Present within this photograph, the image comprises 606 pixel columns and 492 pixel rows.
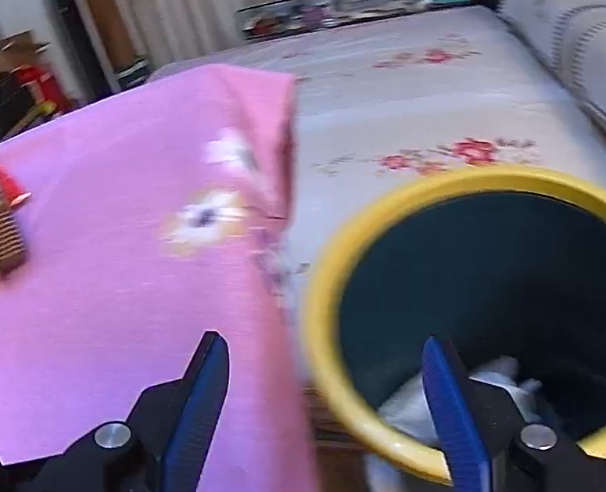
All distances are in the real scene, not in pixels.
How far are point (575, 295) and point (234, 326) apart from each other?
0.24 metres

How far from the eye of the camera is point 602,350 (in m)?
0.29

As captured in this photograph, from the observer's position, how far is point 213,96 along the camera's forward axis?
0.41 m

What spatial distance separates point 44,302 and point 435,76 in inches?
59.00

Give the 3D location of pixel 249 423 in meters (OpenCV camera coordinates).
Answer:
(-0.022, 0.071, 0.183)

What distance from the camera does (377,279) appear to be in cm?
32.7

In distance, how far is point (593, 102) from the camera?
3.277ft

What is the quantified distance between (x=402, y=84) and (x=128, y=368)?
147.7cm

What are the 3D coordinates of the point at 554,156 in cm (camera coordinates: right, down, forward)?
(60.6, -21.1, 103.5)

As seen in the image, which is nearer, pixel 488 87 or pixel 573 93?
pixel 573 93

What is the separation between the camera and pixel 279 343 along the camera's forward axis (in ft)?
0.74

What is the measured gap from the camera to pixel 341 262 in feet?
0.98

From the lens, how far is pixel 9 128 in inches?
71.96

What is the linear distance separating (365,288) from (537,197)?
13.6 cm

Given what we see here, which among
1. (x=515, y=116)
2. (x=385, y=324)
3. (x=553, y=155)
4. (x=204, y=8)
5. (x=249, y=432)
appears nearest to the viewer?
(x=249, y=432)

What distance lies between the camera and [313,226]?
3.510 ft

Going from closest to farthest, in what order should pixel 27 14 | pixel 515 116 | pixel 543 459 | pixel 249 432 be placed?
pixel 543 459 < pixel 249 432 < pixel 515 116 < pixel 27 14

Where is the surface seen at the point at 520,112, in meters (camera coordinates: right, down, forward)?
(0.608, -0.372, 1.215)

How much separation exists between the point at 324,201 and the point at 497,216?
813 mm

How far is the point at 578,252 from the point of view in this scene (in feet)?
0.97

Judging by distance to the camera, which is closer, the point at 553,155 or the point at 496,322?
the point at 496,322

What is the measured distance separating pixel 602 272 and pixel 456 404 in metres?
0.26

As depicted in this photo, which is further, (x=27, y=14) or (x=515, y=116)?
(x=27, y=14)
